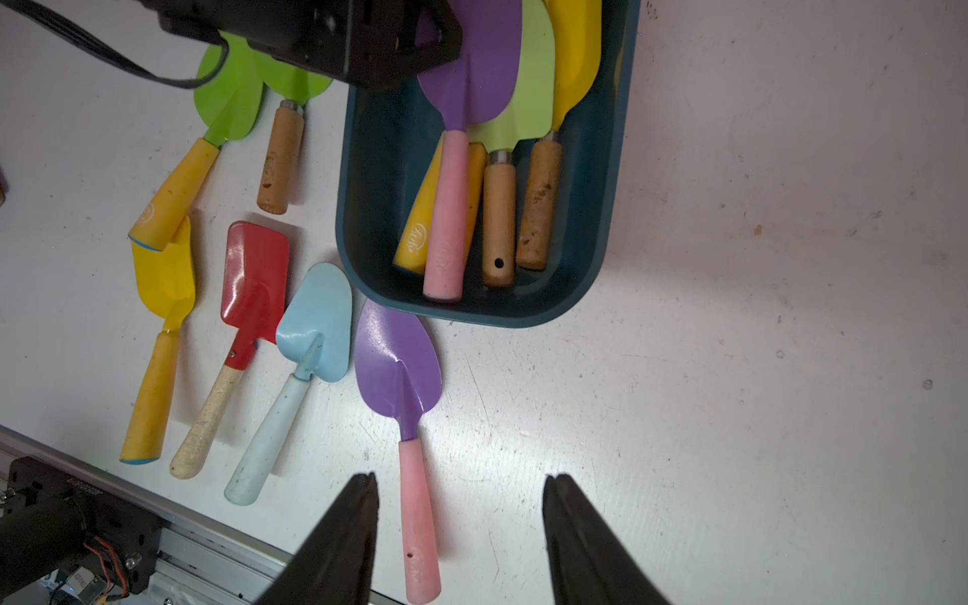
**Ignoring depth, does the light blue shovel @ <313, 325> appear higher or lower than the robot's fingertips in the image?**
Higher.

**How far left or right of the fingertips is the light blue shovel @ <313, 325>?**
Left by 13.3cm.

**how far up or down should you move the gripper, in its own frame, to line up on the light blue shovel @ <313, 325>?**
Down by 5.7cm.

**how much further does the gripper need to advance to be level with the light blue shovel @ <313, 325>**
18.5cm.

